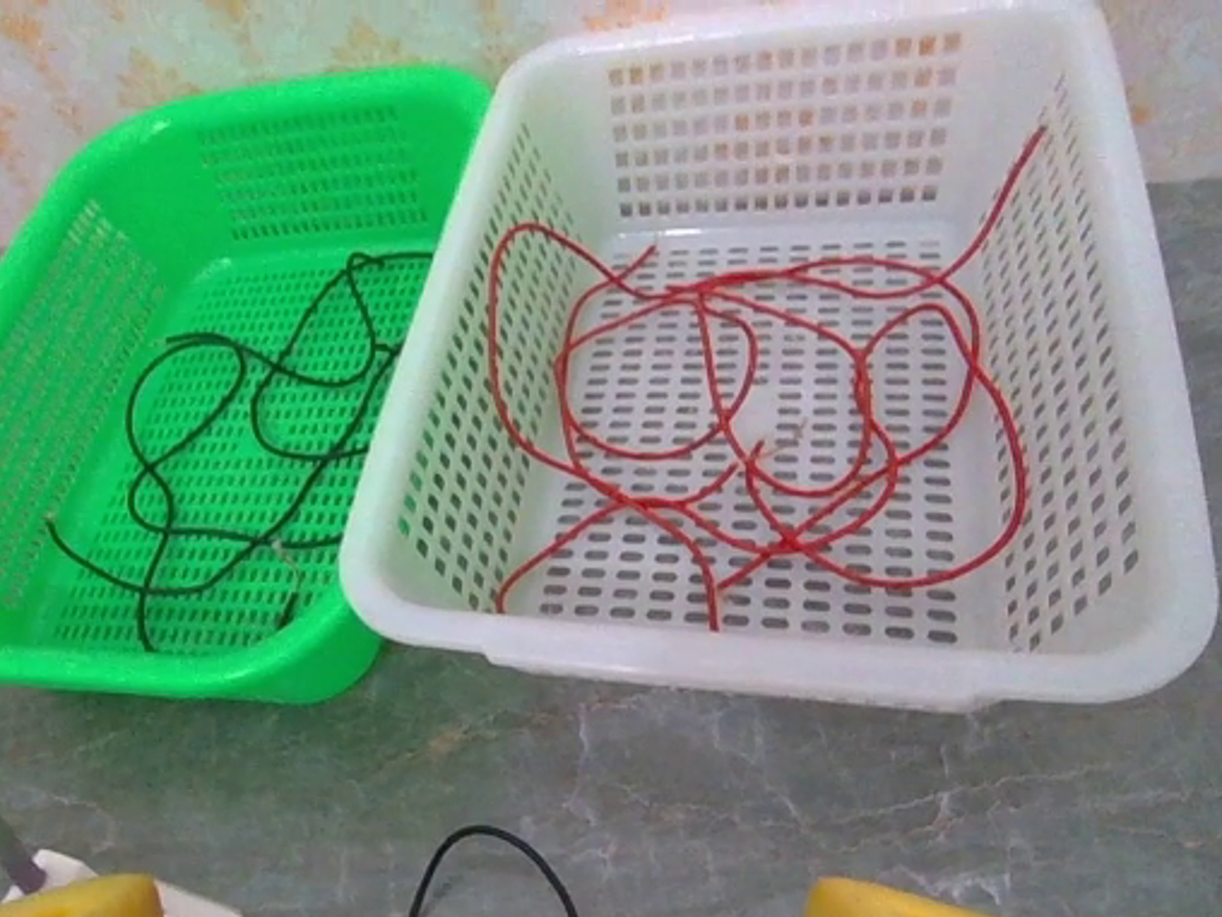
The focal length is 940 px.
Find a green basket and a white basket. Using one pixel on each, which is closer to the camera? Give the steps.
Green basket: at (208, 215), depth ≈ 59.0 cm
White basket: at (768, 133), depth ≈ 47.7 cm
Comparison: 47.7 < 59.0
Closer: white basket
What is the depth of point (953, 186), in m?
0.467
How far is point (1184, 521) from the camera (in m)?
0.266
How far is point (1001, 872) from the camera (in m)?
0.325
